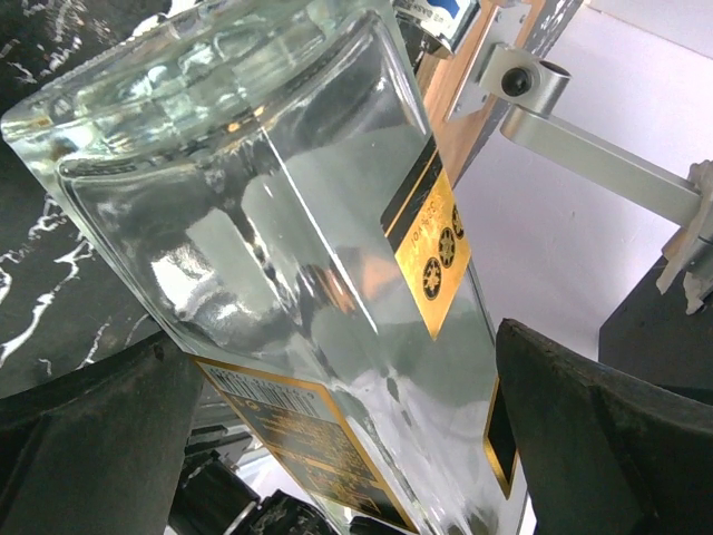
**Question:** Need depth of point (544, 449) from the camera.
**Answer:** roughly 11.2 cm

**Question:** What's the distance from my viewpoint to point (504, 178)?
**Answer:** roughly 70.9 cm

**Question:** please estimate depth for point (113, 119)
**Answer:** roughly 8.0 cm

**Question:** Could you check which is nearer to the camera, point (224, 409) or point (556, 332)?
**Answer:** point (224, 409)

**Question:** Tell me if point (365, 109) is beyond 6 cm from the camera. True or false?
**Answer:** true

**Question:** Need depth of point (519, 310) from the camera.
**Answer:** roughly 66.7 cm

